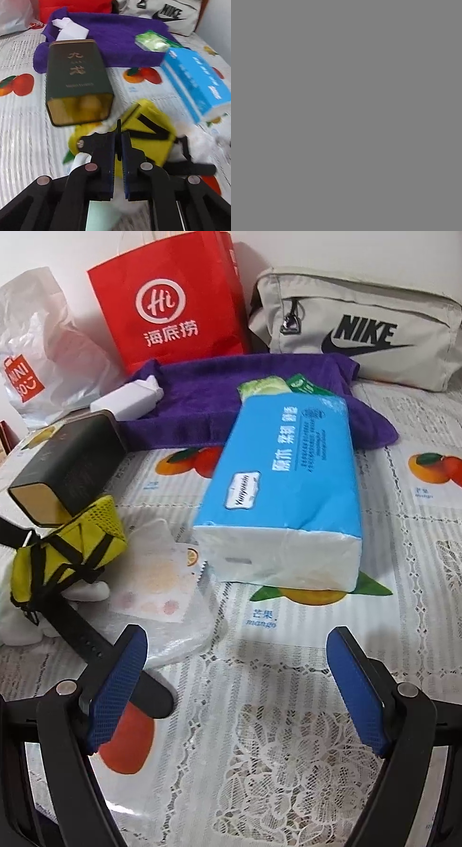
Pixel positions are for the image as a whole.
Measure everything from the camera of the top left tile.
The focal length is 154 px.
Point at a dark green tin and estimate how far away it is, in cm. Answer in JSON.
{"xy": [77, 79], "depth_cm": 17.5}
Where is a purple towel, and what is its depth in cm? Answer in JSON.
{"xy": [119, 36], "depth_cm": 38.8}
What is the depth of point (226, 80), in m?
0.380
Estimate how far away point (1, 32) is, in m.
0.285
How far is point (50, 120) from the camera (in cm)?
18.3
